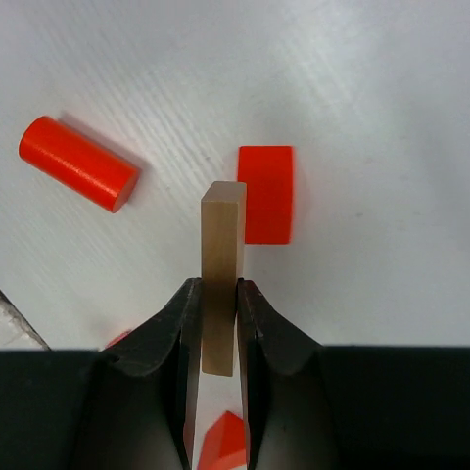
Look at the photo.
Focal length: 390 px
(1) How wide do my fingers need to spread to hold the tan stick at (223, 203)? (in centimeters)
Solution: 1.3 cm
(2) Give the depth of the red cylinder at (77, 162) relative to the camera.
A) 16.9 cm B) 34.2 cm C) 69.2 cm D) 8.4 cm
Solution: A) 16.9 cm
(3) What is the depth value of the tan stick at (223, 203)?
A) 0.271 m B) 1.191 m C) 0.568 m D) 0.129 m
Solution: D) 0.129 m
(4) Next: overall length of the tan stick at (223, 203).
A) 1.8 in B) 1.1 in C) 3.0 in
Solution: C) 3.0 in
